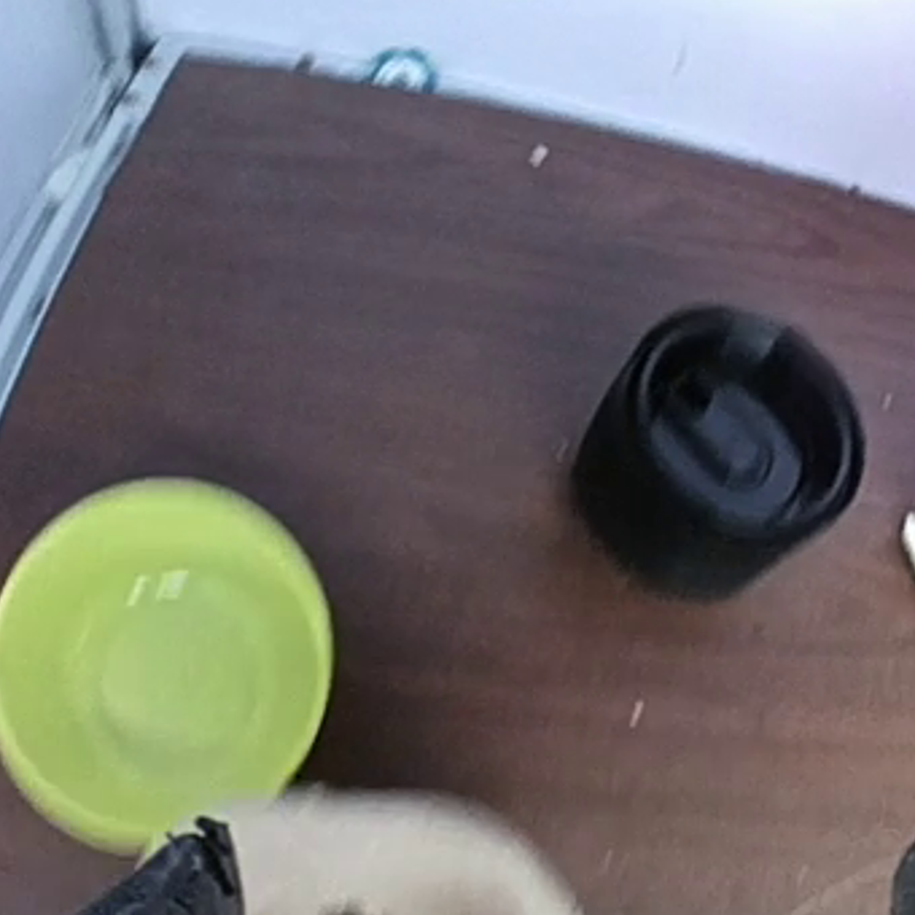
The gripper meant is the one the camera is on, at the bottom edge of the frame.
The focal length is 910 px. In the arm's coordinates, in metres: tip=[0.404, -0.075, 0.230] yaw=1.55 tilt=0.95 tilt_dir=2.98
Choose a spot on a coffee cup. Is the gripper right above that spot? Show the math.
Coffee cup: at (719, 450)
Going straight down, the gripper lands at: (479, 883)
Gap right in the image ≈ 0.083 m
Gap up in the image ≈ 0.144 m
Image right, in the arm's axes = (cos(yaw), sin(yaw)) = (cos(1.55), sin(1.55)) = (0.021, 1.000)
Image up, in the arm's axes = (-sin(yaw), cos(yaw)) = (-1.000, 0.021)
Move = gap right × image right + gap up × image up = 0.083 × (0.021, 1.000) + 0.144 × (-1.000, 0.021) = (-0.142, 0.086) m
Target = tip + move = (0.404, -0.075) + (-0.142, 0.086) = (0.262, 0.011) m
Distance to move = √((-0.142)² + 0.086²) = 0.166 m
Lined up (within 0.02 m)? 0.166 ≥ 0.02, so no
